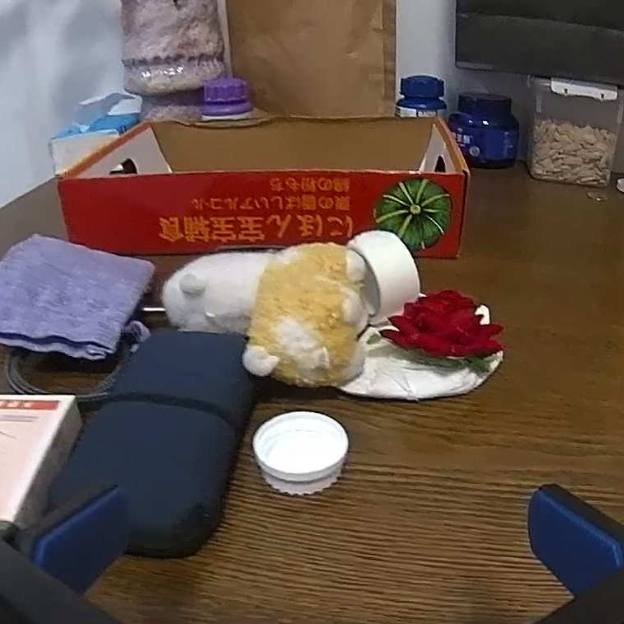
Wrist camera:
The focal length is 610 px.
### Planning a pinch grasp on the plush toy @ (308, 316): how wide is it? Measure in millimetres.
About 56 millimetres across.

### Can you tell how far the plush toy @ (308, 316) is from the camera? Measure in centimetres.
The depth is 28.5 centimetres.

